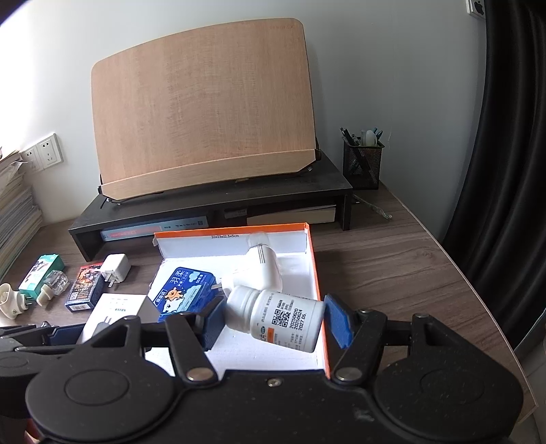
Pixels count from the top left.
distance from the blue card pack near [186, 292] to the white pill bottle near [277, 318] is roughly 18.8 cm
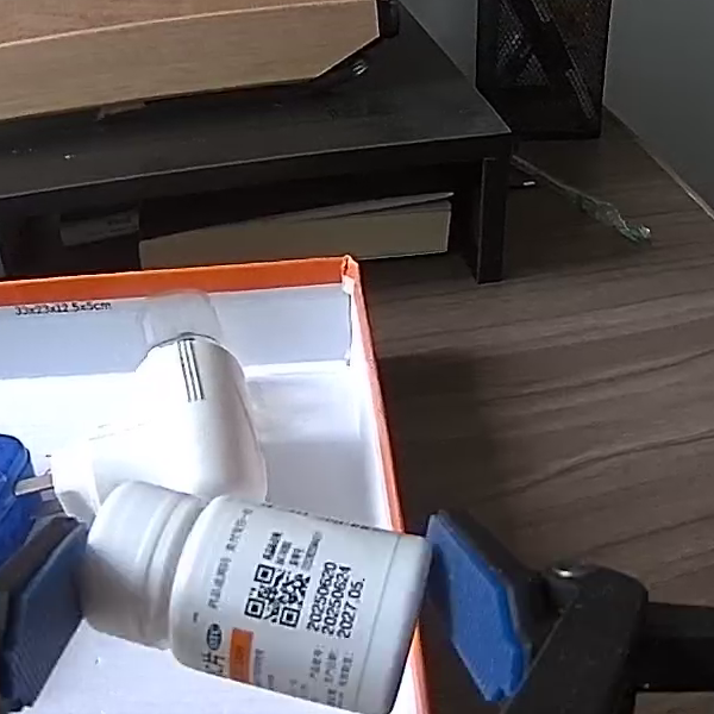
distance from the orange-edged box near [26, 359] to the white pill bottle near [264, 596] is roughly 26.4 cm
